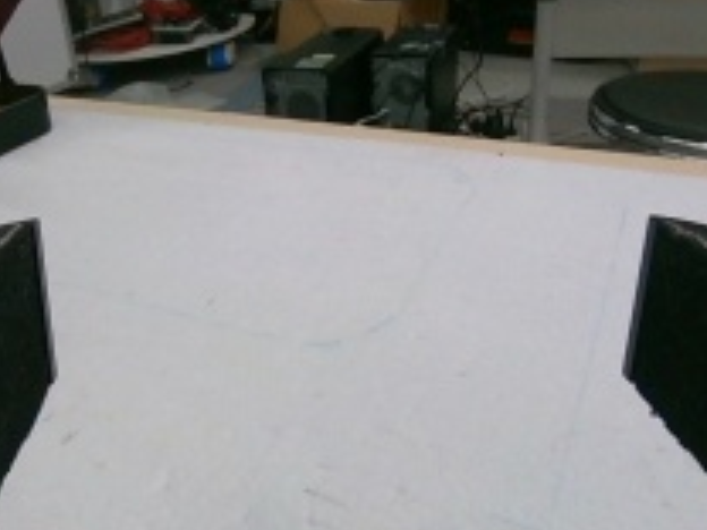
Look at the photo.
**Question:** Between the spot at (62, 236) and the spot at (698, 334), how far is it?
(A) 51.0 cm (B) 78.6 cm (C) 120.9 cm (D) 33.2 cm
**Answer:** (D)

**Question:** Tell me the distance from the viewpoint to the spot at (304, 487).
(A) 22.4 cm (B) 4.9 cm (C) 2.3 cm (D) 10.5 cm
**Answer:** (A)

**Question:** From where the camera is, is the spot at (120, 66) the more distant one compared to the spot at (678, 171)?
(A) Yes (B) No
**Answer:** (A)

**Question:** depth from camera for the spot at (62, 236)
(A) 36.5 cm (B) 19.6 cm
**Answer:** (A)

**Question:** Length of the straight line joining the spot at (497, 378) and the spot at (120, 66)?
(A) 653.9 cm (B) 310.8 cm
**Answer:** (B)

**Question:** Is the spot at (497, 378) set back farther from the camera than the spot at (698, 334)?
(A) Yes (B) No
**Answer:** (A)

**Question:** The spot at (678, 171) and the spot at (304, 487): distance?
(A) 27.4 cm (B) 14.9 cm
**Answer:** (A)

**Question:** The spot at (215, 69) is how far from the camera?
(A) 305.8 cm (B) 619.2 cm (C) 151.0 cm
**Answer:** (A)

